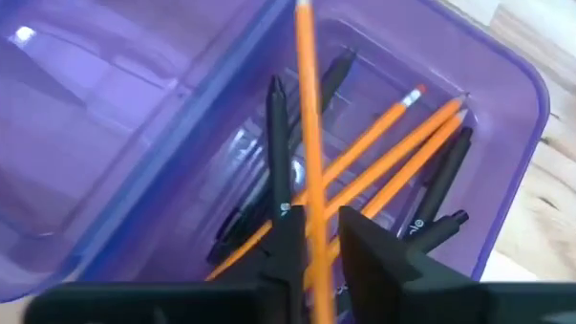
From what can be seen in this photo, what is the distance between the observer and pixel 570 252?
0.181m

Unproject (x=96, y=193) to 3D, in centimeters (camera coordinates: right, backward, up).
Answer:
(-9.1, -14.7, -1.5)

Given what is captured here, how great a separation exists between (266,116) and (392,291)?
0.110 metres

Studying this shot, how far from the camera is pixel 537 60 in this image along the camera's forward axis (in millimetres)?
205

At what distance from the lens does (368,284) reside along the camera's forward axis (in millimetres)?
75

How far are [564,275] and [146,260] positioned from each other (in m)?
0.232

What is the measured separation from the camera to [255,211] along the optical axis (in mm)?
152

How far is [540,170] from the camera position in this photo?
189 millimetres

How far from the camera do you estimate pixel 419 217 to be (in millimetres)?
163

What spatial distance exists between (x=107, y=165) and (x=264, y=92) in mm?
85

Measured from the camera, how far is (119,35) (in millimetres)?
167

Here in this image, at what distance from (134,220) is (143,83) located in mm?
75

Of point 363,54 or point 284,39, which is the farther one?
point 363,54

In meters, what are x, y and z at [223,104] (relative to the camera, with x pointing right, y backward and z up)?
(-0.029, -0.141, 0.026)

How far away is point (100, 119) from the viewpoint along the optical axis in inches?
6.19

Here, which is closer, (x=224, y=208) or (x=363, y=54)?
(x=224, y=208)

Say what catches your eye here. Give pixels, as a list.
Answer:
- orange pencil (309,134)

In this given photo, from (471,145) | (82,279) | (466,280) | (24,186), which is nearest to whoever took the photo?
(466,280)
